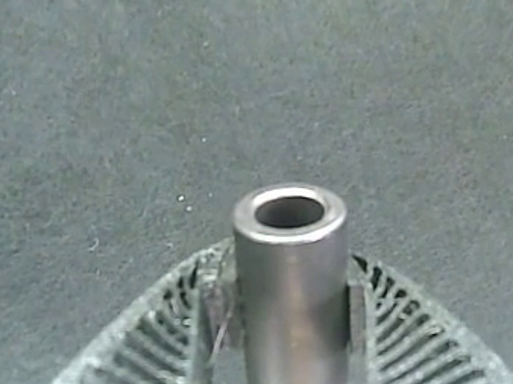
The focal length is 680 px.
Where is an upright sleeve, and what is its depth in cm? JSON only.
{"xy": [290, 313], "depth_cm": 11.5}
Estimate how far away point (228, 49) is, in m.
0.229
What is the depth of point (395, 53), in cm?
25.3
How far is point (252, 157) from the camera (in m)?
0.225
